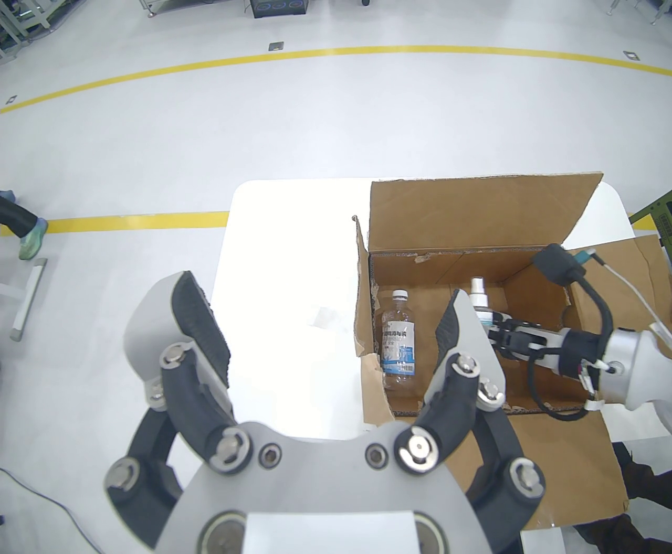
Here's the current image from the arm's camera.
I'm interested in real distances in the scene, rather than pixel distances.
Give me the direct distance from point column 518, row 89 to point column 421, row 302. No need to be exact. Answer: 6 ft
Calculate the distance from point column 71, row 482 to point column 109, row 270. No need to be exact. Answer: 3 ft
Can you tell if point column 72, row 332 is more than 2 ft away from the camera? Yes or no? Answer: yes
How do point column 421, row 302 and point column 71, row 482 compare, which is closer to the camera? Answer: point column 421, row 302
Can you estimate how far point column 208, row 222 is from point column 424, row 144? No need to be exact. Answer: 4 ft
